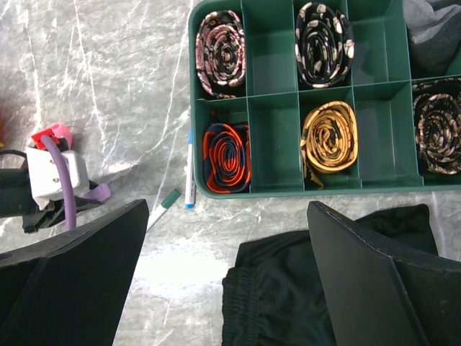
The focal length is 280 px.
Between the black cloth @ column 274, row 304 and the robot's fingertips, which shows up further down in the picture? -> the black cloth @ column 274, row 304
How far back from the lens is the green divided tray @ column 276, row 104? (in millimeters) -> roughly 369 mm
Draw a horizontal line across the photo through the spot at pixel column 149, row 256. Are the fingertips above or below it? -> above
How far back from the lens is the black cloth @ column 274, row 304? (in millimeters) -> roughly 350 mm
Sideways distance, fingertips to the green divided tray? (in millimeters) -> right 56 mm
